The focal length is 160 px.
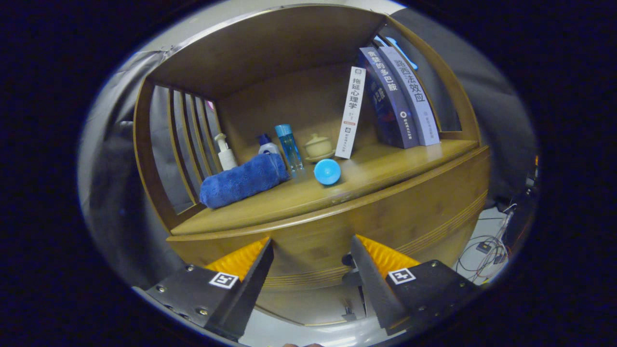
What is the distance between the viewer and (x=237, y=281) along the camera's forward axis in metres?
0.063

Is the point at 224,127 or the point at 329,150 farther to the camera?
the point at 224,127

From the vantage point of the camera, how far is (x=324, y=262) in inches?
5.90

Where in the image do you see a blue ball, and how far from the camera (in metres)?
(328, 171), 0.187 metres

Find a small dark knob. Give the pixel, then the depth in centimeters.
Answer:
(348, 260), 14.6 centimeters

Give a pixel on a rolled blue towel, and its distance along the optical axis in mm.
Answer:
(243, 180), 252 mm

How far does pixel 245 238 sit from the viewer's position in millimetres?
142

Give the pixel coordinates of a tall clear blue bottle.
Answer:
(290, 147)

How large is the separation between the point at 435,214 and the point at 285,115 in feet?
1.611

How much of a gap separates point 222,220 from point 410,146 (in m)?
0.338

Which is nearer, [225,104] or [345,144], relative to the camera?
[345,144]

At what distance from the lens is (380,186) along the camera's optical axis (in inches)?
5.94

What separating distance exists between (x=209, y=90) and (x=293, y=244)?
54.9 centimetres

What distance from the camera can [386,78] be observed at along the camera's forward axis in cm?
21.6

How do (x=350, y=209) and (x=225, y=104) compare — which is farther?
(x=225, y=104)

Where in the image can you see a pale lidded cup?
(318,147)

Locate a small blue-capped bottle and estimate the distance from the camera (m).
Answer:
(268,144), 0.441 m

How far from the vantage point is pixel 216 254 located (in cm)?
14.7

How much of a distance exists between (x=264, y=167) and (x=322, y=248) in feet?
0.621

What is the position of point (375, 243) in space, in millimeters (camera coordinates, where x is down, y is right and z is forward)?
(64, 55, 121)

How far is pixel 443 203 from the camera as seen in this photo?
0.466 feet

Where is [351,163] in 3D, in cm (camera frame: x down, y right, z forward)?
(-3.5, 6.9, 28.3)

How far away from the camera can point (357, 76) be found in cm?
26.8
